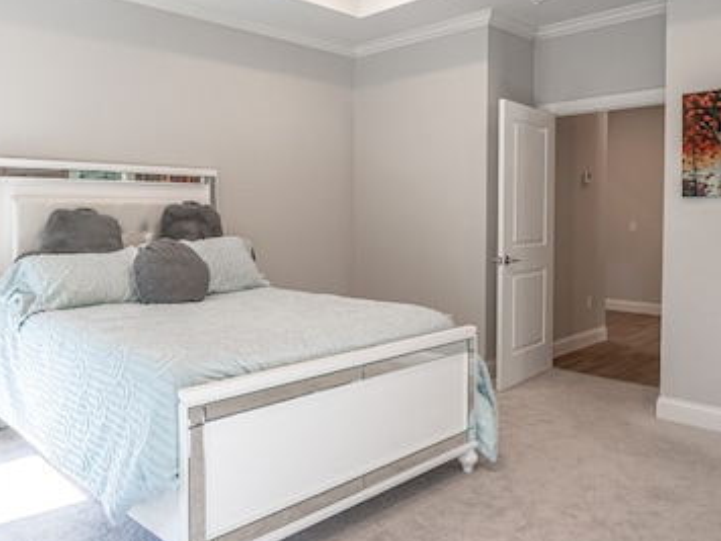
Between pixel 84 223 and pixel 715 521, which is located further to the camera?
pixel 84 223

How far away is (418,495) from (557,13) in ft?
11.2

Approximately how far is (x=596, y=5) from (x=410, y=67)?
1.34 m

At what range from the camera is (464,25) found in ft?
14.8

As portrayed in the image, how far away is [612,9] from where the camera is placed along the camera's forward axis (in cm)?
439

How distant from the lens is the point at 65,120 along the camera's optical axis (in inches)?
139

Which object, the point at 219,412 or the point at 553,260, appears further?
the point at 553,260

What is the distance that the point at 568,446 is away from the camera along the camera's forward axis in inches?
134

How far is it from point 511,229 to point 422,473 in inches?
84.9

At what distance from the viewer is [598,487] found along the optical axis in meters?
2.92

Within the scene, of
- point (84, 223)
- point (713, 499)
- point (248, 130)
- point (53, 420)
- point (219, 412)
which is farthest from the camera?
point (248, 130)

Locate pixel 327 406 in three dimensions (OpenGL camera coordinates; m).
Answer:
(-0.13, -0.48, -2.29)

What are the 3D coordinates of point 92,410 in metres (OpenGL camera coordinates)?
(-0.95, -0.49, -2.16)

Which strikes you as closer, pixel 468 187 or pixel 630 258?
pixel 468 187

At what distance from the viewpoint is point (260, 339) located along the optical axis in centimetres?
233

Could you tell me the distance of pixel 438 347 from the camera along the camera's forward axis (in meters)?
2.82

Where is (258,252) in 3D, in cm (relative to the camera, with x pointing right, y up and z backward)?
(-77, 14, -464)

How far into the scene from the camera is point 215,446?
194cm

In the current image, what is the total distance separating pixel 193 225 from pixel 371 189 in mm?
1812

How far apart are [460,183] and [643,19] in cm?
159

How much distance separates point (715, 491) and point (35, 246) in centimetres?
350

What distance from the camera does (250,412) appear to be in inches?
79.9

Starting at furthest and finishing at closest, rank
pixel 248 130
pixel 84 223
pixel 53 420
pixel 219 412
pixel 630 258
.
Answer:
pixel 630 258
pixel 248 130
pixel 84 223
pixel 53 420
pixel 219 412
